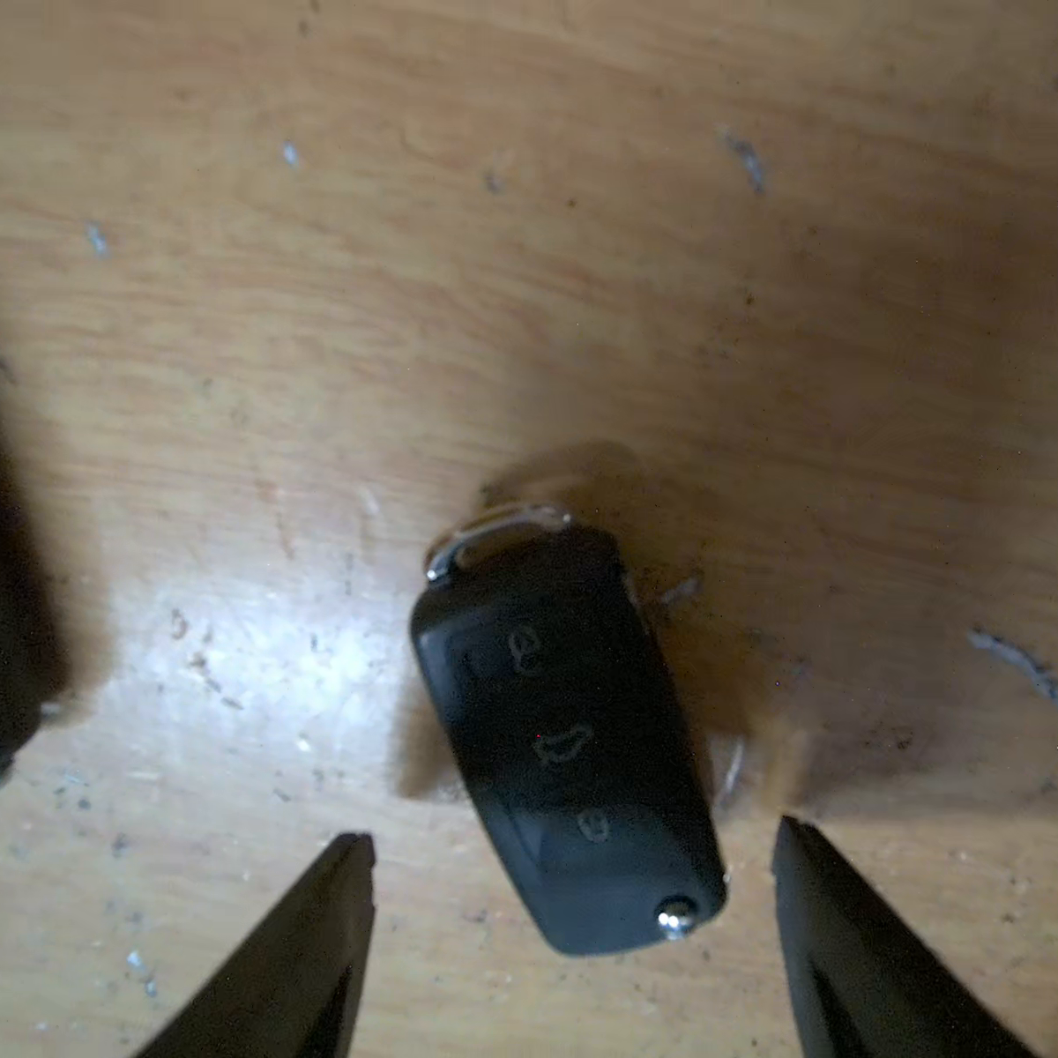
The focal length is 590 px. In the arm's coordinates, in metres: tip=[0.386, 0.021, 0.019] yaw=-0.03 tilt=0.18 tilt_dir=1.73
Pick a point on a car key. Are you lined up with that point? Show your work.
Car key: pixel (563, 733)
Spot straight below the gripper: (563, 861)
Error right in the picture ~ 0.000 m
Error up in the picture ~ 0.026 m
Picture right, in the arm's axes = (cos(yaw), sin(yaw)) = (cos(-0.03), sin(-0.03)) = (1.000, -0.030)
Picture up, in the arm's axes = (-sin(yaw), cos(yaw)) = (0.030, 1.000)
Move = error right * picture right + error up * picture up = 0.000 * (1.000, -0.030) + 0.026 * (0.030, 1.000) = (0.001, 0.026) m
Target = tip + move = (0.386, 0.021) + (0.001, 0.026) = (0.387, 0.047) m
Length of the move = sqrt(0.001**2 + 0.026**2) = 0.026 m
Lined up (within 0.02 m)? 0.026 >= 0.02, so no
